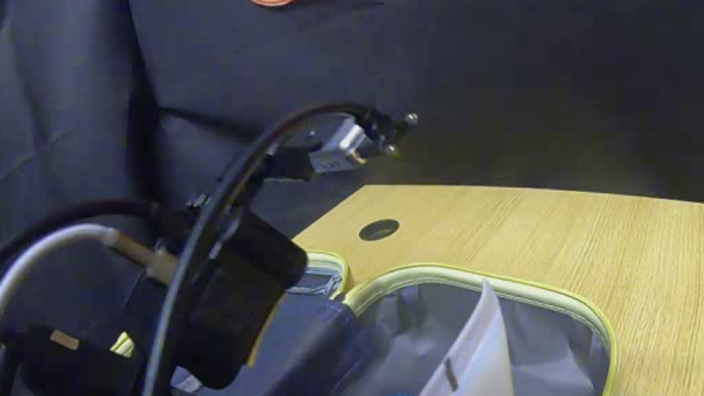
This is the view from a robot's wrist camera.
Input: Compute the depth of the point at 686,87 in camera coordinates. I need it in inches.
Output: That's 13.1 in.
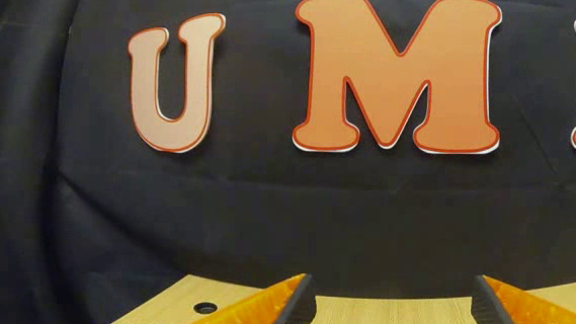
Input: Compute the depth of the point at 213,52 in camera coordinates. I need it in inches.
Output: That's 26.0 in.
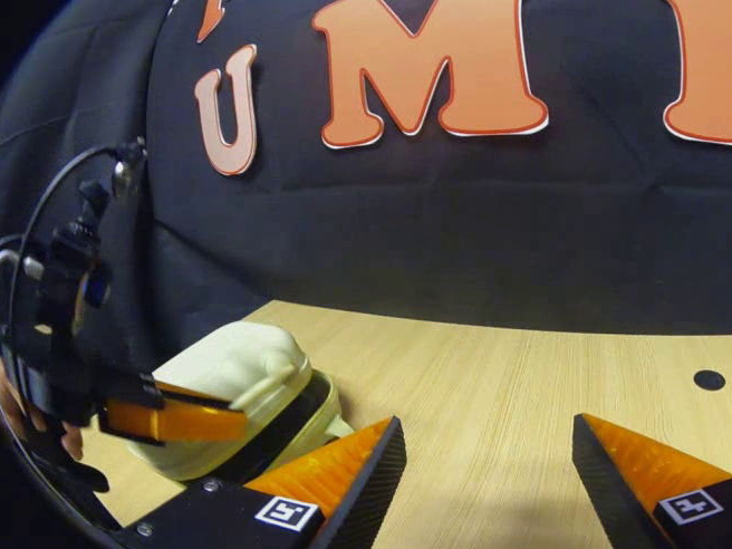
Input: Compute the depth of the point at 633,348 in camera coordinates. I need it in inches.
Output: That's 17.8 in.
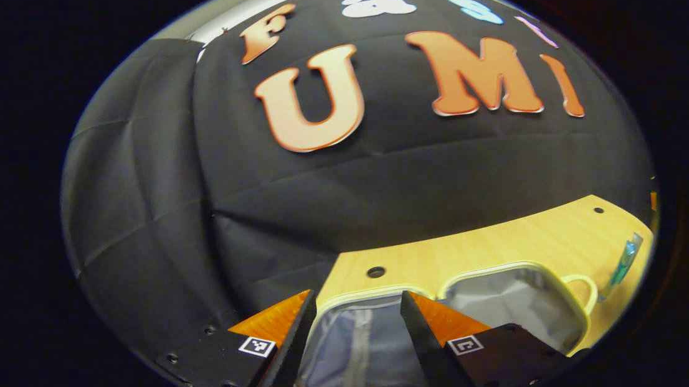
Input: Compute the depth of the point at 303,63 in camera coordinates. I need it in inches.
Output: That's 17.6 in.
